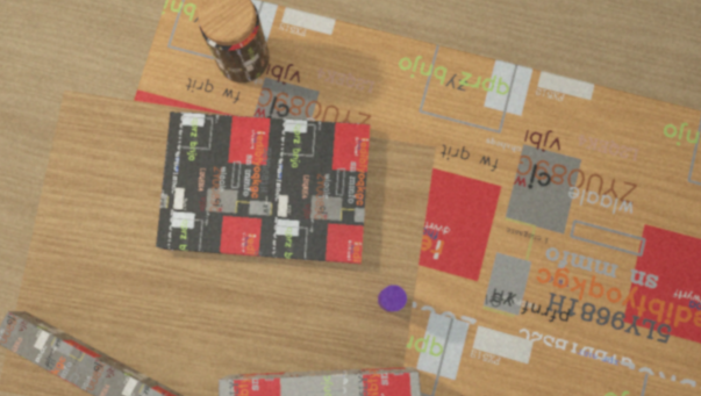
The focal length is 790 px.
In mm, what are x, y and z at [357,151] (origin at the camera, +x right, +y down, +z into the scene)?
(7, -51, 870)

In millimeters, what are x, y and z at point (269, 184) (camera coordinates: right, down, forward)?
(-90, -15, 863)

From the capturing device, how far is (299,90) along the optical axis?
90.3 cm

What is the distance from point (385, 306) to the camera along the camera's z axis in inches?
31.53

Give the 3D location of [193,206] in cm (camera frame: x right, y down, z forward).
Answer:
(-17.3, 0.9, 85.9)

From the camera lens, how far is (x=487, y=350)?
2.825 feet

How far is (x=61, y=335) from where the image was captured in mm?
830

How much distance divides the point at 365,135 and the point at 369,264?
0.467ft

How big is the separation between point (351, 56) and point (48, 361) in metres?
0.472

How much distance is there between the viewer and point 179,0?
36.13 inches

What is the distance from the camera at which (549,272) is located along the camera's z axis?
87.4 cm

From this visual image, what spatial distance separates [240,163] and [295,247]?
113 millimetres

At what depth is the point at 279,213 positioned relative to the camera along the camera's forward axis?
0.859 meters

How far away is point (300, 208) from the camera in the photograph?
2.821 ft

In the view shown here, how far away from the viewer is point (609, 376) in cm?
85.9
